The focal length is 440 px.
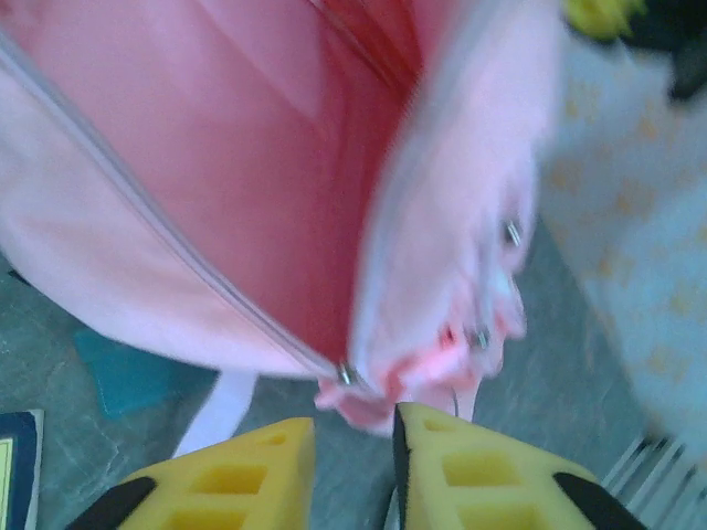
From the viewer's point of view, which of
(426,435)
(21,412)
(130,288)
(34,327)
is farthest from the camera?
(34,327)

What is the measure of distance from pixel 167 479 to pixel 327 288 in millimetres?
237

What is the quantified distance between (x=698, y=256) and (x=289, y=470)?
1.979 feet

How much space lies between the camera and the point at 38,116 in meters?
0.173

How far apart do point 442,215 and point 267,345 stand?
128 millimetres

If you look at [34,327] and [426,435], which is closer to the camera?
[426,435]

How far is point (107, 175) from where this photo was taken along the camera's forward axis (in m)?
0.188

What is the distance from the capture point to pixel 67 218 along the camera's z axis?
18.6 cm

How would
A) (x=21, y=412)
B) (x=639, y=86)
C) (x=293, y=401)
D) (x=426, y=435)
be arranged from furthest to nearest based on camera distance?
(x=639, y=86), (x=293, y=401), (x=21, y=412), (x=426, y=435)

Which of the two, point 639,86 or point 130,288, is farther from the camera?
point 639,86

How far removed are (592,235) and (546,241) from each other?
64 mm

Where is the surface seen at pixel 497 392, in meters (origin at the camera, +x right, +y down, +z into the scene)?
(0.160, 0.135, 0.463)

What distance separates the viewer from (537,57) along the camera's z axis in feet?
0.407

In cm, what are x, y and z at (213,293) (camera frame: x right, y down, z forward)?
(-6.6, 1.3, 21.2)

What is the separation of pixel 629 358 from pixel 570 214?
216mm

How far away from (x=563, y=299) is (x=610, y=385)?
0.125m

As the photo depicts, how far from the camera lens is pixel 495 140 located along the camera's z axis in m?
0.127

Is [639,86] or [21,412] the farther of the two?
[639,86]

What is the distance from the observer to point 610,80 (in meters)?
0.515

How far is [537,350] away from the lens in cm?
51.3

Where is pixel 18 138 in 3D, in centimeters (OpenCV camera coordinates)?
(-13.2, -5.1, 17.3)

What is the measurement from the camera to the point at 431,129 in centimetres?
13.0

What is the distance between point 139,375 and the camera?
0.301m
